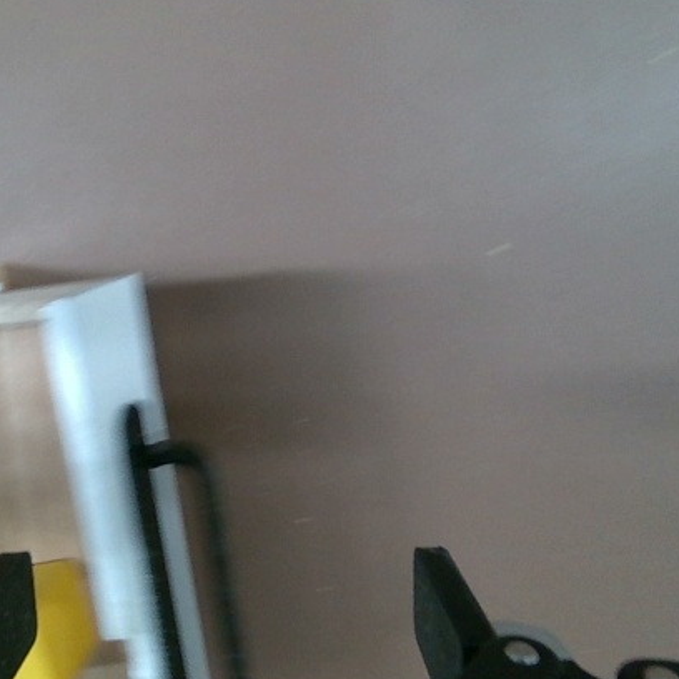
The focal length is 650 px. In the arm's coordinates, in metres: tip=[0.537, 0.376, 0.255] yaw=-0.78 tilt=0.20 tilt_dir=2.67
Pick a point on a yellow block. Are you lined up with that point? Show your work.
Yellow block: at (65, 643)
Where the gripper would land: (325, 346)
Offset right in the picture ≈ -0.119 m
Offset up in the picture ≈ -0.129 m
Picture right, in the arm's axes = (cos(yaw), sin(yaw)) = (cos(-0.78), sin(-0.78)) = (0.711, -0.703)
Picture up, in the arm's axes = (-sin(yaw), cos(yaw)) = (0.703, 0.711)
Move = offset right × picture right + offset up × picture up = -0.119 × (0.711, -0.703) + (-0.129) × (0.703, 0.711) = (-0.175, -0.008) m
New position = tip + move = (0.537, 0.376) + (-0.175, -0.008) = (0.362, 0.368) m
Length of the move = √((-0.175)² + (-0.008)²) = 0.175 m
Lined up (within 0.02 m)? 0.175 ≥ 0.02, so no
